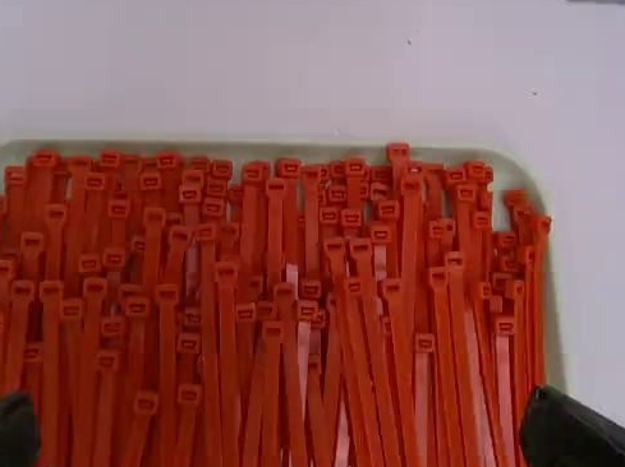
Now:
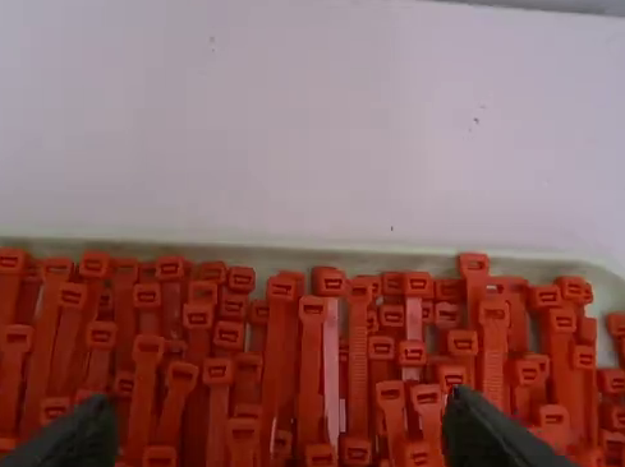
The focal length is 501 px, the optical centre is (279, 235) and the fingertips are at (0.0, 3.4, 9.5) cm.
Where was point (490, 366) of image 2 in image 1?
[407, 225]
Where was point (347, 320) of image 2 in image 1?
[302, 196]
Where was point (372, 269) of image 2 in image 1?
[323, 160]
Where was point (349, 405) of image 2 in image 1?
[305, 256]
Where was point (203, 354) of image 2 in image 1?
[195, 221]
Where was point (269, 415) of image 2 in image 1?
[245, 263]
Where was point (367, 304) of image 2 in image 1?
[317, 184]
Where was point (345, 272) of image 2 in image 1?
[301, 160]
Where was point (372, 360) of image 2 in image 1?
[322, 224]
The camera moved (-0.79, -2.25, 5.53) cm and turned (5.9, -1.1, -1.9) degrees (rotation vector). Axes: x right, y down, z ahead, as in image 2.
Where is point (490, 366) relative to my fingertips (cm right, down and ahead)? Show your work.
Match in image 1: (407, 225)
Lens distortion: small
Corrected for the turn = (407, 225) rotated by (-5.9, 1.1, 1.9) degrees = (417, 281)
Disparity in y = 281 - 366 = -85 px
Pixels from centre = 281 - 235 = 46 px
Depth = (focal length * move down - pixels from centre * move ahead) / disparity = (501 * (-2.25) - 46 * 5.53) / (-85) = (-1127.25 - 254.38) / (-85) = -1381.63 / (-85) = 16.3 cm
Right of the camera = (x - centre x) * depth / focal length = (490 - 279) * 16.3 / 501 = 6.9 cm
Down from the camera = (y - centre y) * depth / focal length = (366 - 235) * 16.3 / 501 = 4.3 cm
Offset = (right, down, depth) - fingertips = (6.9, 4.3, 16.3) - (0.0, 3.4, 9.5) = (6.9, 0.9, 6.8) cm
Is that point where the fingertips would close? no
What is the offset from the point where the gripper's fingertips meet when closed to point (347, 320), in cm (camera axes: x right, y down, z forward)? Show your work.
Match in image 1: (302, 196)
Lens distortion: small
Corrected for the turn = (302, 196) rotated by (-5.9, 1.1, 1.9) degrees = (312, 249)
Disparity in y = 249 - 320 = -71 px
Pixels from centre = 249 - 235 = 14 px
Depth = (focal length * move down - pixels from centre * move ahead) / disparity = (501 * (-2.25) - 14 * 5.53) / (-71) = (-1127.25 - 77.42) / (-71) = -1204.67 / (-71) = 17.0 cm
Right of the camera = (x - centre x) * depth / focal length = (347 - 279) * 17.0 / 501 = 2.3 cm
Down from the camera = (y - centre y) * depth / focal length = (320 - 235) * 17.0 / 501 = 2.9 cm
Offset = (right, down, depth) - fingertips = (2.3, 2.9, 17.0) - (0.0, 3.4, 9.5) = (2.3, -0.5, 7.5) cm
Is that point where the fingertips would close? no
